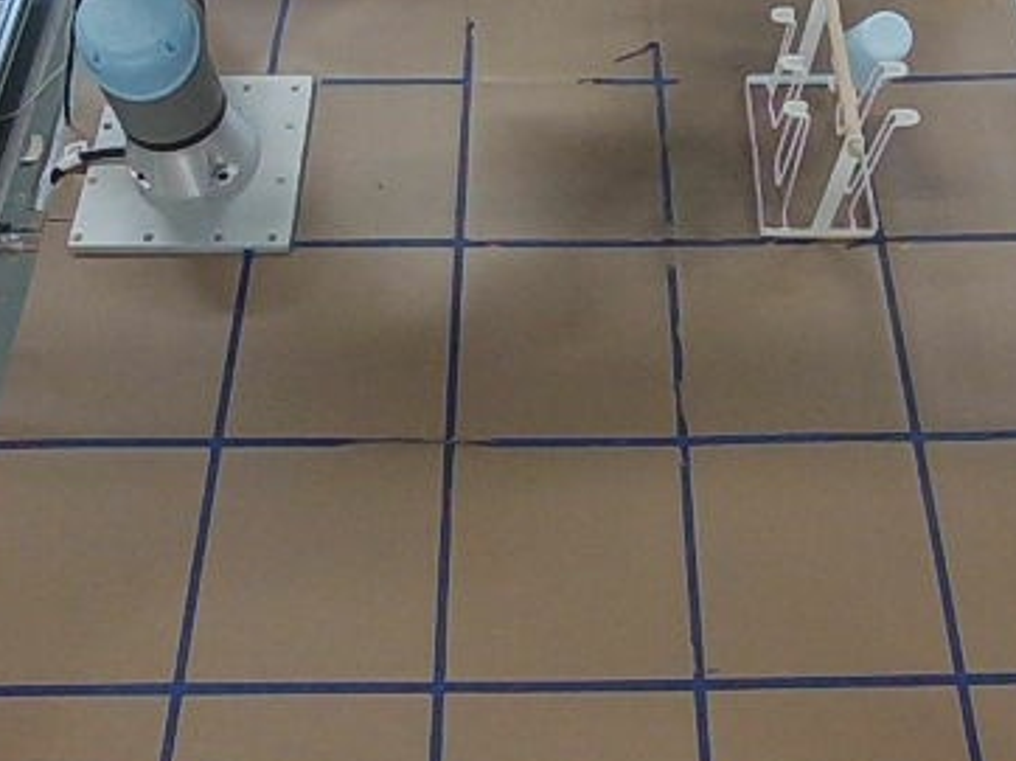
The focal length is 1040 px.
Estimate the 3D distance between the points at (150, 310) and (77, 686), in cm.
39.2
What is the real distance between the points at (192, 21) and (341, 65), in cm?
28.1
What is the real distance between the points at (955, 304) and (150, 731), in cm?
91.1
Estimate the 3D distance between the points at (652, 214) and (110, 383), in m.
0.62
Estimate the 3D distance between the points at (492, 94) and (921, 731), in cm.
84.1
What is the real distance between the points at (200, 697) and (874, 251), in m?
0.83
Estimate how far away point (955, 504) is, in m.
1.02
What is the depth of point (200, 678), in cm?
95.2
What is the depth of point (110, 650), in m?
0.96
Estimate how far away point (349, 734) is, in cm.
92.7
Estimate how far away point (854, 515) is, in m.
1.02
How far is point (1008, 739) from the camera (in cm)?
91.5
